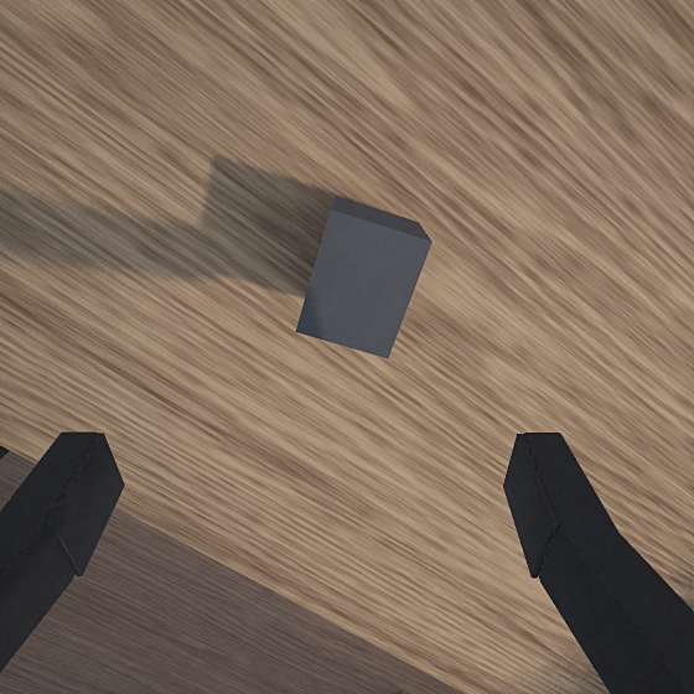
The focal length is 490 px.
please estimate depth for the block at [363, 278]
(A) 0.243 m
(B) 0.157 m
Answer:
B
Where along the depth axis is the spot at pixel [324, 300], counting from the camera?
(A) 0.089 m
(B) 0.161 m
Answer:
B
am i right that the spot at pixel [86, 139] is further from camera than the spot at pixel [373, 616]
(A) Yes
(B) No
Answer:
B
Who's farther from the camera here, the spot at pixel [172, 586] or the spot at pixel [205, 307]?
(A) the spot at pixel [172, 586]
(B) the spot at pixel [205, 307]
Answer:
A
Give me the range from the camera to the spot at pixel [614, 222].
(A) 0.186 m
(B) 0.359 m
Answer:
A
Tell me the distance from the viewpoint to the spot at pixel [267, 181].
(A) 0.182 m
(B) 0.326 m
(C) 0.102 m
(D) 0.057 m
Answer:
A
What's the length of the vector from the block at [363, 278] to the spot at pixel [324, 300]?
Answer:
0.015 m
